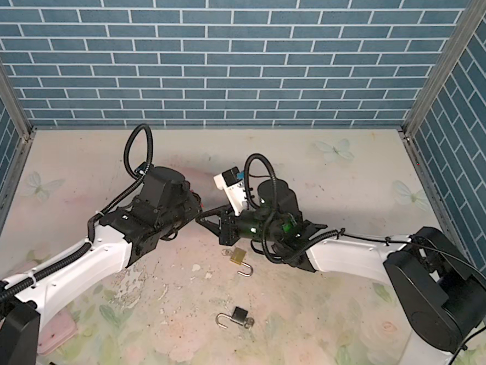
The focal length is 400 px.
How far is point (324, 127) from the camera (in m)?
1.26
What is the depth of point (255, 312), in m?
0.88
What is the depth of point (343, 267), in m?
0.63
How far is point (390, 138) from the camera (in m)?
1.24
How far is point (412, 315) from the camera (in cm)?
51.2
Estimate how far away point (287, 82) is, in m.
1.14
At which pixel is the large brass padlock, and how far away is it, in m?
(238, 255), 0.961 m
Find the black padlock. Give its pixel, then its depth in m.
(241, 316), 0.868 m
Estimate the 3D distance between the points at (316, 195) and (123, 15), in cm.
67.6
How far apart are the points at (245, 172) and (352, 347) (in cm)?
43.5
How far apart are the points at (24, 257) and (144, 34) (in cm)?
61.9
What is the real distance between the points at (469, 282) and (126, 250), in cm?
45.6
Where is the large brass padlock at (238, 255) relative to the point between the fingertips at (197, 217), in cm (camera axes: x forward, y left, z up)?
9.1, -9.4, -10.2
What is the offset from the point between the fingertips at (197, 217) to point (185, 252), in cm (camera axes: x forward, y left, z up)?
10.7, 3.2, -9.6
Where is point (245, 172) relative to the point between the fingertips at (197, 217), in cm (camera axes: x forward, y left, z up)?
-9.0, -9.2, 10.0
